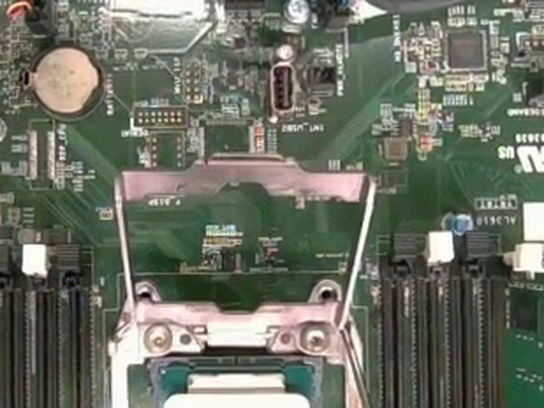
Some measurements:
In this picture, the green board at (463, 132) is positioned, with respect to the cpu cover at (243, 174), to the right.
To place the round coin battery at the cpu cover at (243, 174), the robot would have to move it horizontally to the right in the image.
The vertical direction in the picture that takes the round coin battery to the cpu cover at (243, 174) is down.
